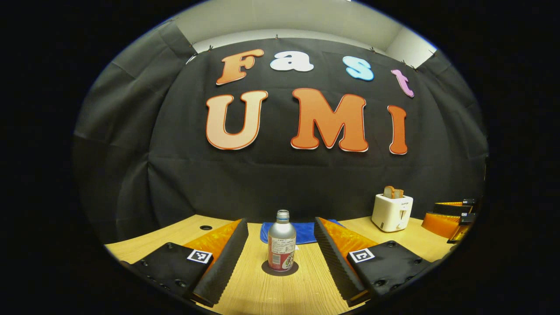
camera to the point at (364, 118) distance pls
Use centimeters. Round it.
49 cm

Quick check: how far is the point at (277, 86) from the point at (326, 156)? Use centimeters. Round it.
39 cm

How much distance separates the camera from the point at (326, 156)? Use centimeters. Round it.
50 cm

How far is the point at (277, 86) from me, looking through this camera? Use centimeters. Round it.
53 cm

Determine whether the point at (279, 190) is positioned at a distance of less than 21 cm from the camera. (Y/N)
N

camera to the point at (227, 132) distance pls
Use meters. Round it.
0.54 m

